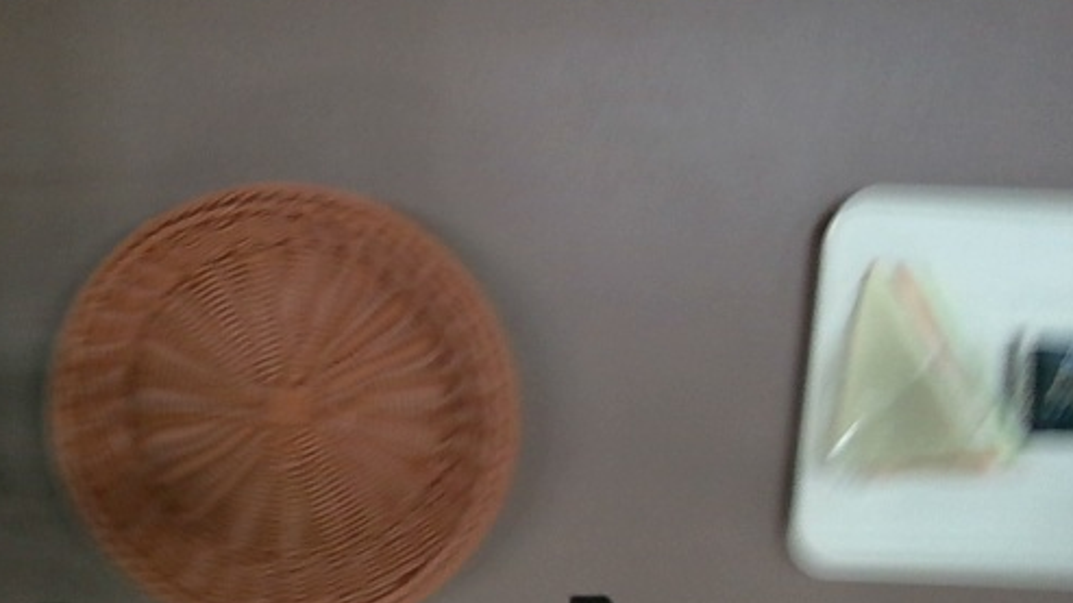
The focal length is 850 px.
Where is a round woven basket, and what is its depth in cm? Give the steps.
Pixel: (281, 410)
Opposite edges: (92, 527), (482, 293)
Size in pixels = sqrt((482 - 92)^2 + (527 - 293)^2) = 455 px
Actual size: about 29.1 cm
Depth = focal length * actual size / size in pixels = 850 * 29.1 / 455 = 54.4 cm
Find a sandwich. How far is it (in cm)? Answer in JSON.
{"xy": [910, 405], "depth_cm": 58.8}
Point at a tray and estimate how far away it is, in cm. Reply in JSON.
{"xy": [963, 532], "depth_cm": 60.3}
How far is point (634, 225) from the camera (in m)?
0.569
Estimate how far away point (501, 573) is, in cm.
60.5
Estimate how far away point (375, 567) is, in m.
0.567
